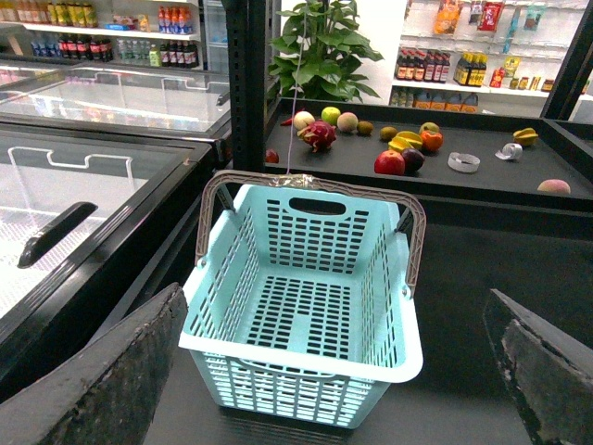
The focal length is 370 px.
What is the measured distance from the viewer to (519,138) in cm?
150.1

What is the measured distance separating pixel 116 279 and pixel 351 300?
0.425 meters

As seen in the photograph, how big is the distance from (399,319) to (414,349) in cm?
4.9

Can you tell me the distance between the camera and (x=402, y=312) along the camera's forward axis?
446 millimetres

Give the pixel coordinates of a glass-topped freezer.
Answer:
[83, 185]

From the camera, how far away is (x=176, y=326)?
9.6 cm

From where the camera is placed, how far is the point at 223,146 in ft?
3.322

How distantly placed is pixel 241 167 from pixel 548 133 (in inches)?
53.74

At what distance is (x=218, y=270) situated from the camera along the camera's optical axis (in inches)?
21.48

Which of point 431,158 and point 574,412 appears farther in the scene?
point 431,158

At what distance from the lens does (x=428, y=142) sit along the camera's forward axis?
1398mm

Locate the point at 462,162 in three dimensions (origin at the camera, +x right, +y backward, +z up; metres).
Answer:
(0.594, -1.312, 0.232)

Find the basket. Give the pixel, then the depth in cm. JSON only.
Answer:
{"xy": [288, 394], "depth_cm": 46.2}

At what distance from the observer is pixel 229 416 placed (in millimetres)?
518

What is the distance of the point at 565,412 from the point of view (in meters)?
0.072

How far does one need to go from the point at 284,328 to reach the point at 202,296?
0.734 feet

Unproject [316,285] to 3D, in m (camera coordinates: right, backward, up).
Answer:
(0.041, -0.762, -0.118)

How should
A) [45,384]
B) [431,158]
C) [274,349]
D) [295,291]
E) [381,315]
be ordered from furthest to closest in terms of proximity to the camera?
[431,158], [295,291], [381,315], [274,349], [45,384]

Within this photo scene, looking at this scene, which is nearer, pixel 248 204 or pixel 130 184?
pixel 248 204
